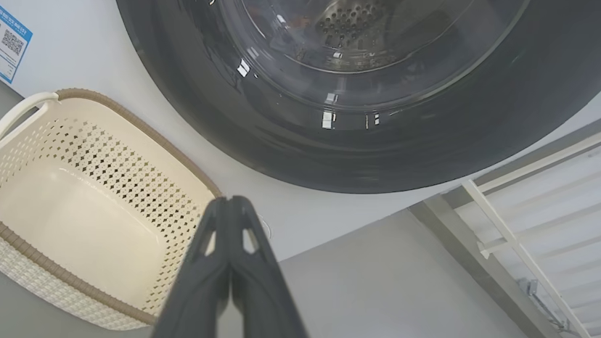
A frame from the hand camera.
Pixel (108, 170) further away than pixel (464, 145)? Reply YES or NO.
YES
Could you tell me how far apart pixel (504, 28) and the basket near (116, 170) really are?
475 millimeters
What distance is the basket near (116, 170) from the camera at?
470 millimeters
Let me know the depth of pixel (504, 28).
331 millimeters
Depth reading at pixel (416, 11)?
355 millimeters
Determine whether pixel (249, 138) is located at a distance greater than 300 millimeters from the camera. Reply YES or NO.
YES
Estimate how far from the lens pixel (136, 147) is.
446 millimeters
